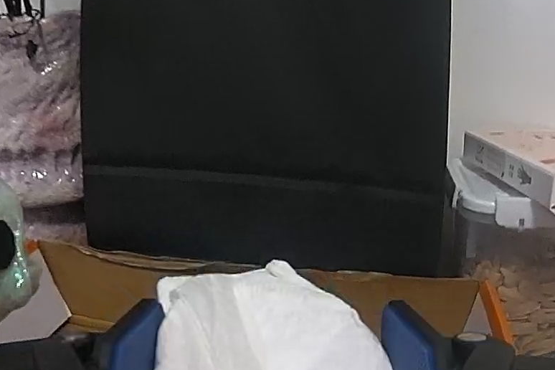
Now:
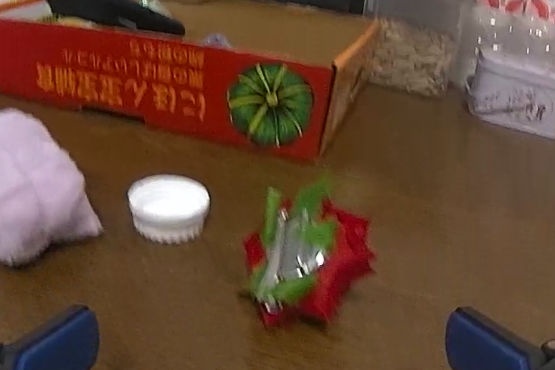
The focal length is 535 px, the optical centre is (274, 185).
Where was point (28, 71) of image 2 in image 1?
out of view
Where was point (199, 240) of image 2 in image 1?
out of view
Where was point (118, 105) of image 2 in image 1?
out of view
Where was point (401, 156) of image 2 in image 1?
out of view
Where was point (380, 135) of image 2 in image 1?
out of view
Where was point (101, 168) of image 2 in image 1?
out of view
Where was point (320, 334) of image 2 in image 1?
out of view
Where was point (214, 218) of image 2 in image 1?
out of view
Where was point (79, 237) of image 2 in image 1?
out of view
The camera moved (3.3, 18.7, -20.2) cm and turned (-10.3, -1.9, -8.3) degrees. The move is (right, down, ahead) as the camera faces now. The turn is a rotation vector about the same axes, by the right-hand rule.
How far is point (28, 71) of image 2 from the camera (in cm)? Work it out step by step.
Match in image 1: out of view, so can't triangulate
Depth ≈ 39.5 cm
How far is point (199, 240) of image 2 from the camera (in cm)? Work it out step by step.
Match in image 1: out of view, so can't triangulate
Depth ≈ 26.5 cm
